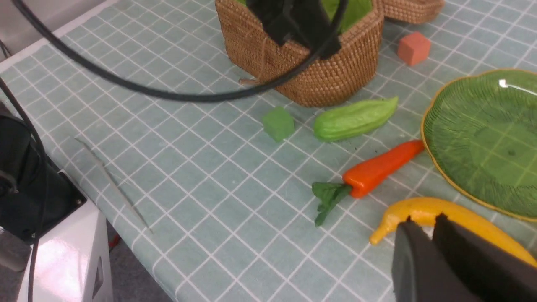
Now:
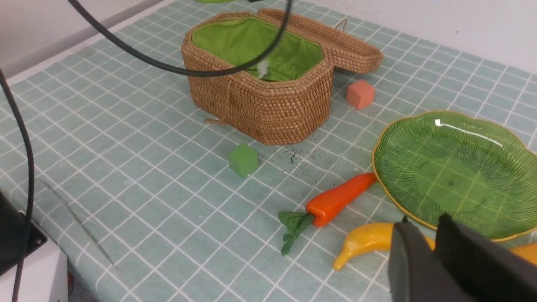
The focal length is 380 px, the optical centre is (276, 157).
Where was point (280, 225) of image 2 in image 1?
[314, 196]
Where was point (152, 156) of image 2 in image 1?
[186, 117]
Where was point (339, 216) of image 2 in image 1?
[379, 187]
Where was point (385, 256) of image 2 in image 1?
[428, 233]
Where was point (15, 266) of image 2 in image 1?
[58, 225]
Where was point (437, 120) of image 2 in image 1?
[502, 80]
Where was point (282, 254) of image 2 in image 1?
[316, 225]
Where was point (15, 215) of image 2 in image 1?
[55, 176]
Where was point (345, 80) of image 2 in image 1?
[397, 30]
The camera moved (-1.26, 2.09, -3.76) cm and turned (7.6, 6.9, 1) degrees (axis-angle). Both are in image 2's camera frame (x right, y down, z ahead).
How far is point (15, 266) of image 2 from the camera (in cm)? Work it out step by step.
Same point in image 1: (58, 225)
Lens distortion: small
With the camera's turn undone = (58, 225) rotated by (-7.6, -6.9, -1) degrees = (-15, 292)
Disparity in x = -15 − 15 = -30 px
Pixels from centre = -15 − 276 = -291 px
Depth = (focal length × move right − pixels from centre × move ahead) / disparity = (380 × (-1.26) − (-291) × (-3.76)) / (-30) = (-478.8 − 1094.16) / (-30) = -1572.96 / (-30) = 52.4 cm
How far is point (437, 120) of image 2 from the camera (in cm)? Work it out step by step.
Same point in image 1: (502, 80)
Lens distortion: small
With the camera's turn undone = (502, 80) rotated by (-7.6, -6.9, -1) degrees = (440, 131)
Disparity in y = 131 − 120 = 11 px
Pixels from centre = 131 − 157 = -26 px
Depth = (focal length × move down − pixels from centre × move ahead) / disparity = (380 × 2.09 − (-26) × (-3.76)) / 11 = (794.2 − 97.76) / 11 = 696.44 / 11 = 63.3 cm
